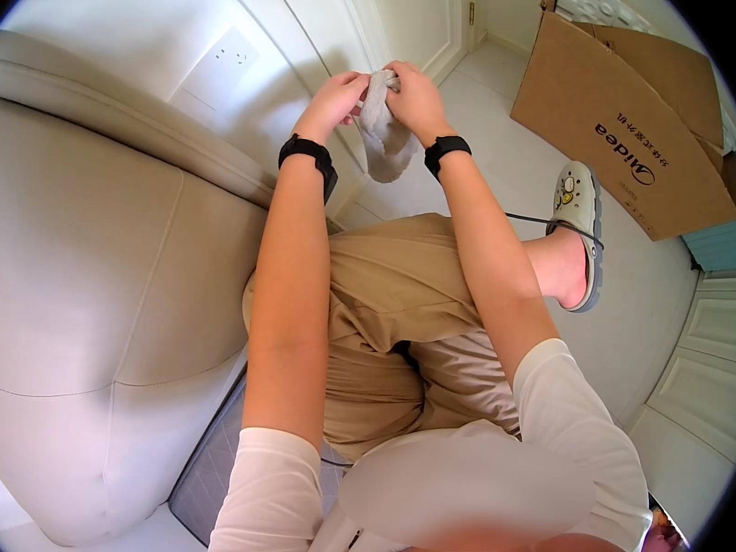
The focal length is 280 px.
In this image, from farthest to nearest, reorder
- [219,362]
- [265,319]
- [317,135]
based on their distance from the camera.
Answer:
[219,362]
[317,135]
[265,319]

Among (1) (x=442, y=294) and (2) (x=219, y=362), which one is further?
(2) (x=219, y=362)

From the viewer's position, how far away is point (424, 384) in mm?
462

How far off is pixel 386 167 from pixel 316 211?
26.3 cm

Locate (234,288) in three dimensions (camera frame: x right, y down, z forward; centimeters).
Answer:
(-16.8, 1.6, 32.9)

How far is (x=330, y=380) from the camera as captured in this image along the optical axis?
348mm

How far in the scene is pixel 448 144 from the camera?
0.32 meters

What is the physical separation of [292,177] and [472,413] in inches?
16.43

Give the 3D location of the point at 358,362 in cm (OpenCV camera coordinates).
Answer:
(-1.1, 11.2, 35.6)

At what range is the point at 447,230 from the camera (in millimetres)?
392

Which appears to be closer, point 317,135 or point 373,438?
point 317,135

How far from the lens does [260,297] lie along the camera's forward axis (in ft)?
0.83

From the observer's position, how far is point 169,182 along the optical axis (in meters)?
0.20

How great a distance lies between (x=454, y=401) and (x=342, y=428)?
181 mm

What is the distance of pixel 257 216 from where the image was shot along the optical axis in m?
0.32

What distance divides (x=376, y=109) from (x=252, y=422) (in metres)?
0.42

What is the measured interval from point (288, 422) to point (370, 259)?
0.640 feet

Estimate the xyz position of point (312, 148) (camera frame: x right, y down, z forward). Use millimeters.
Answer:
(-61, -147, 297)

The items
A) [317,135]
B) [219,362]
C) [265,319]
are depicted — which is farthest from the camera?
[219,362]

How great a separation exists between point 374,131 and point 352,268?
221 mm

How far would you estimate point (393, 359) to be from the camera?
1.336 ft

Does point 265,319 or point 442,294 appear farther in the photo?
point 442,294

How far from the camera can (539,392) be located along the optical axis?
216mm
